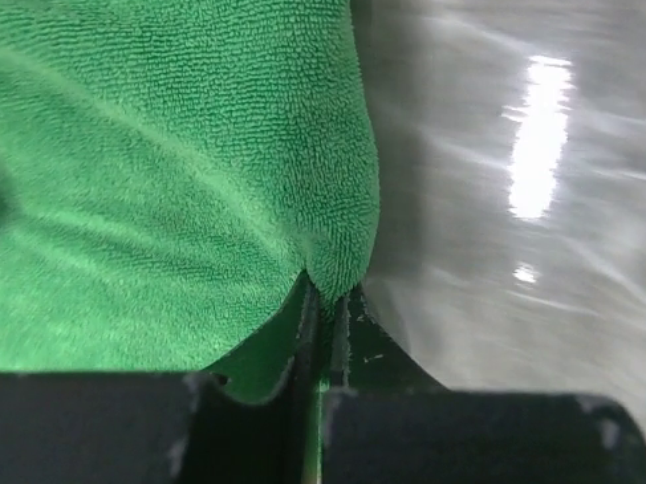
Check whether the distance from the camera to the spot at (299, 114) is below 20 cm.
yes
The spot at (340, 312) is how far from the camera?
11.3 cm
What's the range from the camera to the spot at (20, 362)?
18.7 cm
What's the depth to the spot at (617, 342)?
15.1 cm
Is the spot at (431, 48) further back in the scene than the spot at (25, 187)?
no
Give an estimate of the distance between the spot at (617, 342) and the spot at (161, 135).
14.5 cm
